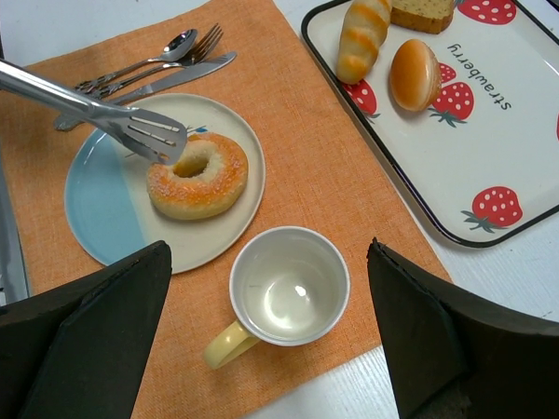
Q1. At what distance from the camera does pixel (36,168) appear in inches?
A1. 15.6

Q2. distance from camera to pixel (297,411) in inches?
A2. 12.0

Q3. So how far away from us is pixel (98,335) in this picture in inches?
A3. 3.6

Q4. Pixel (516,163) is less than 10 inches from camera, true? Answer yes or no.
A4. No.

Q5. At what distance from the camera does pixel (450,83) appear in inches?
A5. 16.7

